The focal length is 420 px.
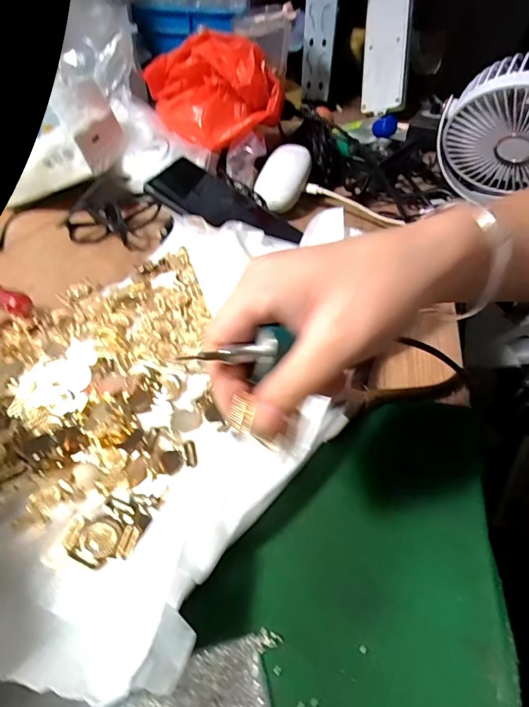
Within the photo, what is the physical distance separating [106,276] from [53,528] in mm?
286

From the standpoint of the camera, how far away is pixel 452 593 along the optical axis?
0.831 feet

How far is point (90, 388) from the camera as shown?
0.316 m

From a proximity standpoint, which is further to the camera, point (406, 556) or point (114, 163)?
point (114, 163)

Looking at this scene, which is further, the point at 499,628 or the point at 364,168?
the point at 364,168

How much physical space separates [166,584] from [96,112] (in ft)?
1.595

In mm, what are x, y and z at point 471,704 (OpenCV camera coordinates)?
(105, 178, 221)

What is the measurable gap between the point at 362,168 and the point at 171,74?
27.3cm

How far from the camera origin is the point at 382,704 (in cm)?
22.3

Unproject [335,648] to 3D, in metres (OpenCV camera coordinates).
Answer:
(0.039, 0.162, 0.237)

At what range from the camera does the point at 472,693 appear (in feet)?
0.736

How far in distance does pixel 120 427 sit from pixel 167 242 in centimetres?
23.6

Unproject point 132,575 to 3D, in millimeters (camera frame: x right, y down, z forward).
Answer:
(-70, 118, 228)

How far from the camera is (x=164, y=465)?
0.281 meters

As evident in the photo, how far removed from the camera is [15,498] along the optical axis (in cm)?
26.0

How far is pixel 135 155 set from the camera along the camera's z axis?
498 mm

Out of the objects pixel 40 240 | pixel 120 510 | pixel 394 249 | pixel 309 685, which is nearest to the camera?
pixel 394 249

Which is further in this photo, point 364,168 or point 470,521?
point 364,168

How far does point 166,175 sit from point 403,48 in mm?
475

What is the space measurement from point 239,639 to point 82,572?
9.4 centimetres

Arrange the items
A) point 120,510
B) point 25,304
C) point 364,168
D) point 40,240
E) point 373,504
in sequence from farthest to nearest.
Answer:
point 364,168, point 40,240, point 25,304, point 373,504, point 120,510

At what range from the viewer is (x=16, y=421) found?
0.997 feet

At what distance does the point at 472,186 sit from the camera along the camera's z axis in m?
0.527
